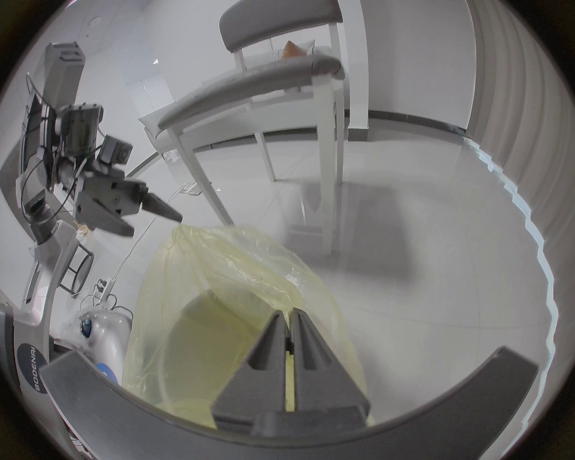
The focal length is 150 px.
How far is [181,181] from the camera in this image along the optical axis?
3.681 ft

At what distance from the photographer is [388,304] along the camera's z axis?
1.065 feet

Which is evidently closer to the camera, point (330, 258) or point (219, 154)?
point (330, 258)

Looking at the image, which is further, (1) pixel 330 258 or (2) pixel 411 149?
(2) pixel 411 149

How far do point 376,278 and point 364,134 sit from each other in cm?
96.0

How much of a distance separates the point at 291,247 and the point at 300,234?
0.058 m

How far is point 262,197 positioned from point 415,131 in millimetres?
1470

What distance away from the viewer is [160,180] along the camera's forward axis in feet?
4.474

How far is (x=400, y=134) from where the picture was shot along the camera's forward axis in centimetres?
95.2

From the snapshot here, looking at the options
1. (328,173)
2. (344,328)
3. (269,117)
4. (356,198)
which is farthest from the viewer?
(356,198)

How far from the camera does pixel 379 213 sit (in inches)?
20.18

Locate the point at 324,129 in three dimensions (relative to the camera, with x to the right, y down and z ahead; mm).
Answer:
(54, -148, 201)

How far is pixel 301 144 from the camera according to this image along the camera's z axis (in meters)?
1.041

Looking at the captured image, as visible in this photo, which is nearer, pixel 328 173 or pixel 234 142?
pixel 328 173

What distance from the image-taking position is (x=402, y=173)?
63.3cm

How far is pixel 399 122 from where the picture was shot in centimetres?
115.5

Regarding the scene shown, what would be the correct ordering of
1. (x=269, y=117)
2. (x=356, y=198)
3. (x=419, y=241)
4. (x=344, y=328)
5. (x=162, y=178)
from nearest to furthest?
(x=269, y=117)
(x=344, y=328)
(x=419, y=241)
(x=356, y=198)
(x=162, y=178)

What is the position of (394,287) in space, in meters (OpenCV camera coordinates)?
(0.283, 0.151, 0.346)

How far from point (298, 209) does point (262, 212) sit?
0.501ft

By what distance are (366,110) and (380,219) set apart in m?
0.786

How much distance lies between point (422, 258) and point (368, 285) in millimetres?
201

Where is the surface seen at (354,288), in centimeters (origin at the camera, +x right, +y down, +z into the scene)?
(17.7, 15.3, 37.3)

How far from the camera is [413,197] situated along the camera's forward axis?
1.716 feet
